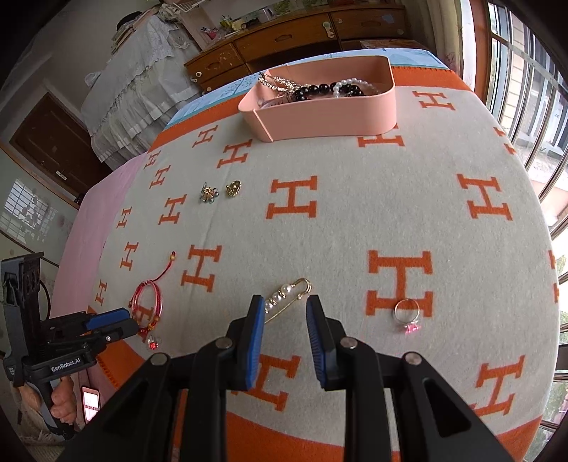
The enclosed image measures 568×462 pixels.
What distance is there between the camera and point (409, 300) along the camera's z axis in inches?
4.75

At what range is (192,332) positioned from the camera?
0.174 meters

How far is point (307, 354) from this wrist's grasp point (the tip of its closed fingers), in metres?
0.040

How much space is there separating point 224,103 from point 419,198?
0.395 m

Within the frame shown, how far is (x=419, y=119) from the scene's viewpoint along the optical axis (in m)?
0.171

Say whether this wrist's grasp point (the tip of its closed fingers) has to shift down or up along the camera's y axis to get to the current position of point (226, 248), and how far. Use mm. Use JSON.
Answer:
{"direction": "up", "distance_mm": 33}

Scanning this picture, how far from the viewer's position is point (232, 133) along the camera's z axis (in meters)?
0.284

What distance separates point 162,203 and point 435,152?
1.141ft

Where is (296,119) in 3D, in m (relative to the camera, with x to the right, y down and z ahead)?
(0.012, -0.128, 0.195)

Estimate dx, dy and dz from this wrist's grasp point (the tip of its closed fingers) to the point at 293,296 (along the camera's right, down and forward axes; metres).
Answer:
(0.005, 0.001, 0.024)

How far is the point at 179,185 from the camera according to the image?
0.282 m

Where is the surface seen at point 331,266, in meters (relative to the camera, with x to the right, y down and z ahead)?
(0.033, 0.015, 0.152)

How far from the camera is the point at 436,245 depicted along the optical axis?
0.413 ft

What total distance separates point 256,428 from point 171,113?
156.3 cm

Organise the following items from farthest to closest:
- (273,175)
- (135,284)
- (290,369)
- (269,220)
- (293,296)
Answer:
(135,284), (273,175), (269,220), (293,296), (290,369)

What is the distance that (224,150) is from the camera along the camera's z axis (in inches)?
10.61

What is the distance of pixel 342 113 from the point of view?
6.79 inches

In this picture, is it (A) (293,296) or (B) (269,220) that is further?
(B) (269,220)

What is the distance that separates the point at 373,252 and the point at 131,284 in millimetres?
297

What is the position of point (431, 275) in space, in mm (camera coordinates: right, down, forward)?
(98, 21, 120)

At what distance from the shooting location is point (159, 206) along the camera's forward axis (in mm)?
283

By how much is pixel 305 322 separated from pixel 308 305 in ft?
0.109

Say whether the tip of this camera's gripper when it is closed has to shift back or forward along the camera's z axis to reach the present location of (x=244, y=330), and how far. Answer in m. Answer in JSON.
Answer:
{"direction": "back", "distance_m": 0.042}

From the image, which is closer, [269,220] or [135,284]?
[269,220]

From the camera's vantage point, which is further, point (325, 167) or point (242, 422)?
point (325, 167)

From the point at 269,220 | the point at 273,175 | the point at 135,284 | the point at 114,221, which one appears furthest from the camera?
the point at 114,221

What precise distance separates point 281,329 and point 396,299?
8.2 centimetres
